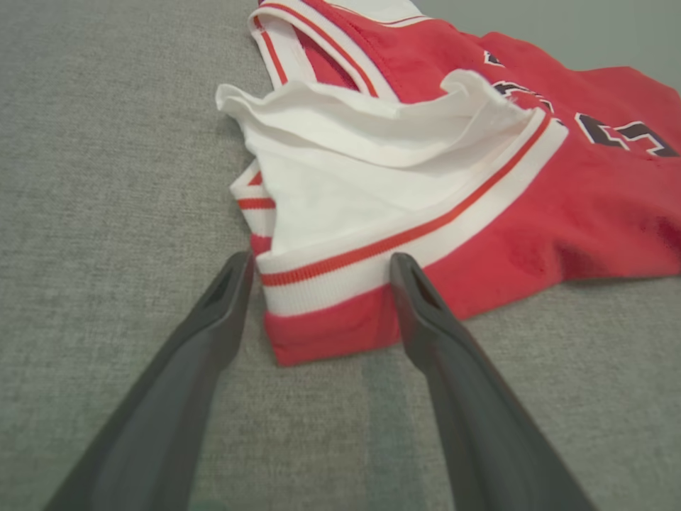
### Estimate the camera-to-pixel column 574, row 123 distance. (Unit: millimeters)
221 mm

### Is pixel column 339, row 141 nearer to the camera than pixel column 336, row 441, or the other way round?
pixel column 336, row 441

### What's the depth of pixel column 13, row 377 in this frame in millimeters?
78 mm

